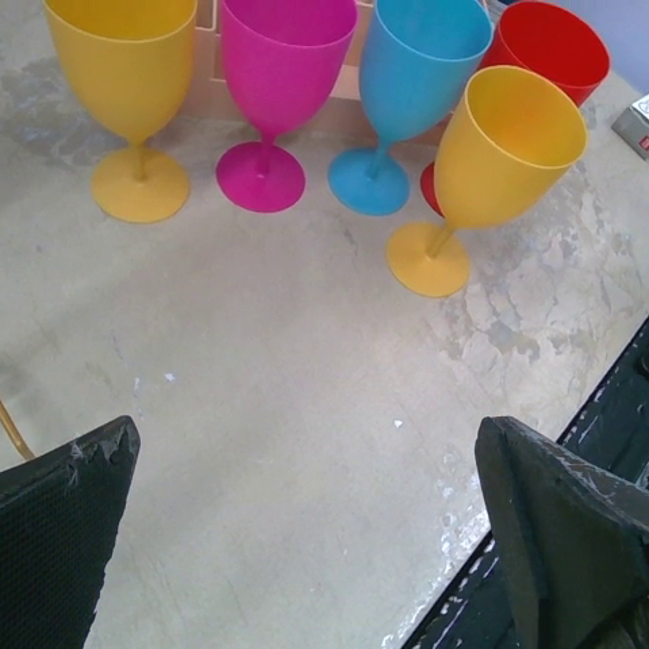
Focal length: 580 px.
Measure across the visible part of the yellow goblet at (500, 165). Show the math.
Actual size ~ 18.2 cm
Opposite edges: (435, 297), (544, 78)
Size in pixels = sqrt((544 - 435)**2 + (297 - 78)**2) = 245 px
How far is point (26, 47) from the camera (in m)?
0.496
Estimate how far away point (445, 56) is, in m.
0.426
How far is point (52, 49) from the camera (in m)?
0.502
